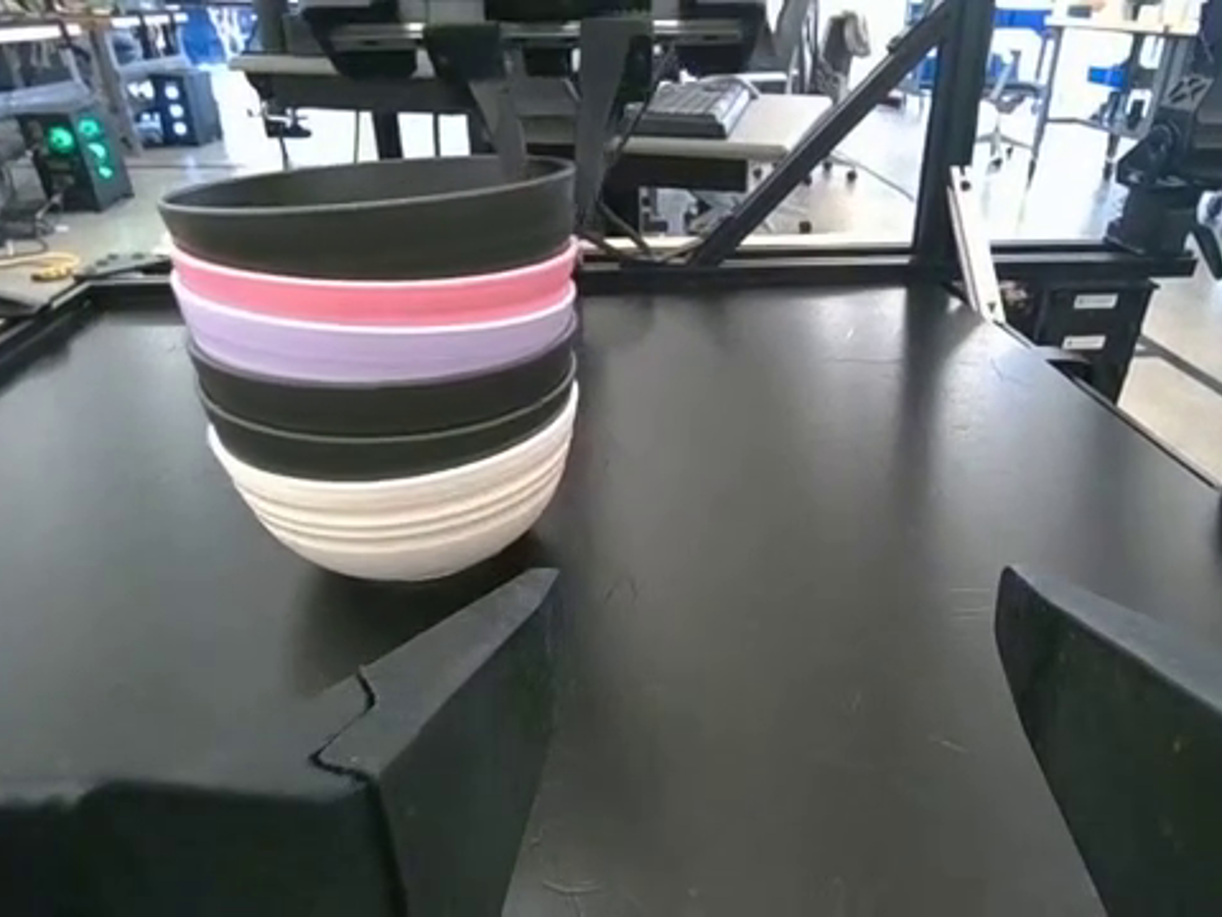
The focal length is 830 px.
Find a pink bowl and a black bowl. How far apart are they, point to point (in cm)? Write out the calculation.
Pink bowl: pixel (487, 296), depth ≈ 26.5 cm
Black bowl: pixel (403, 217), depth ≈ 24.2 cm
Difference across the image ≈ 2.6 cm
Depth difference = 26.5 - 24.2 = 2.3 cm
Distance = sqrt(difference across the image^2 + depth difference^2) = sqrt(2.6^2 + 2.3^2) = 3.5 cm
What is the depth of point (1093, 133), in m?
5.45
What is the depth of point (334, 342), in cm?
25.7
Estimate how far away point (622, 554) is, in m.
0.38
